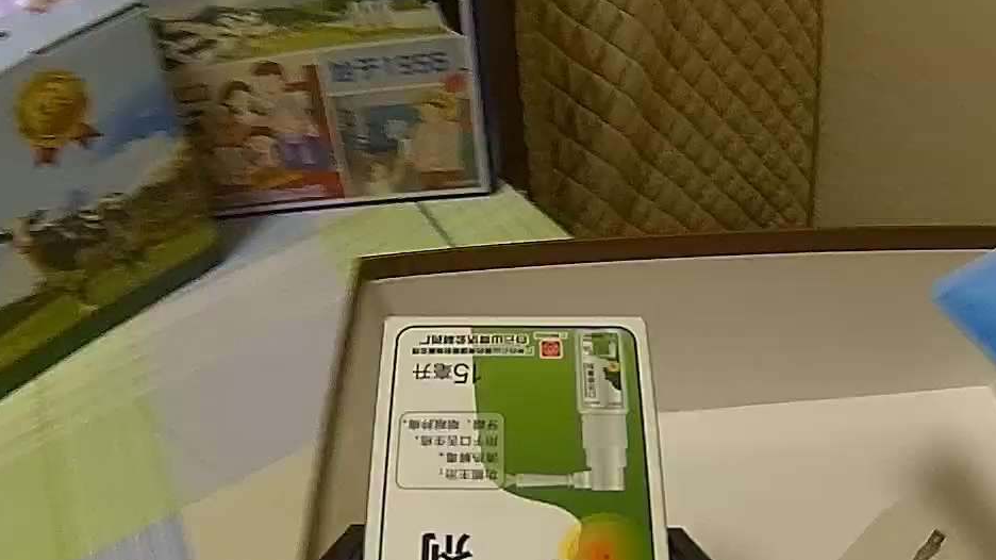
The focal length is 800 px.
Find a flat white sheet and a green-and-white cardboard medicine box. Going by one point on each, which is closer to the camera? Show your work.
Flat white sheet: pixel (840, 461), depth ≈ 38.7 cm
Green-and-white cardboard medicine box: pixel (523, 526), depth ≈ 13.5 cm
Compare the depths: 13.5 < 38.7
Answer: green-and-white cardboard medicine box
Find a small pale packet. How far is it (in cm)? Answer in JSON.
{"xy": [914, 558], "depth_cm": 30.9}
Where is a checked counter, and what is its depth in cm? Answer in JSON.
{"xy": [42, 526], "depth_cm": 38.5}
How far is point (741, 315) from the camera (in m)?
0.36
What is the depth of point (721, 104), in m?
0.77
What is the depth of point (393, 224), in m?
0.55
